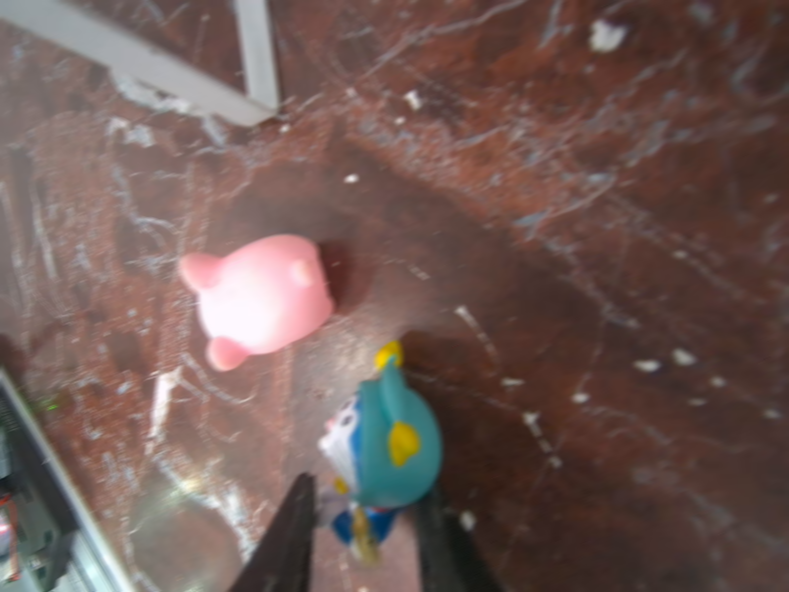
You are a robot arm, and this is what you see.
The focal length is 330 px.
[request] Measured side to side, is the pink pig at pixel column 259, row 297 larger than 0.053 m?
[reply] No.
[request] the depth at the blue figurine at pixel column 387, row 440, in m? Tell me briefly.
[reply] Estimated at 0.075 m.
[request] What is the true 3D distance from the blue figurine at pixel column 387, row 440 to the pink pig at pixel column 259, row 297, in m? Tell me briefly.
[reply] About 0.047 m.
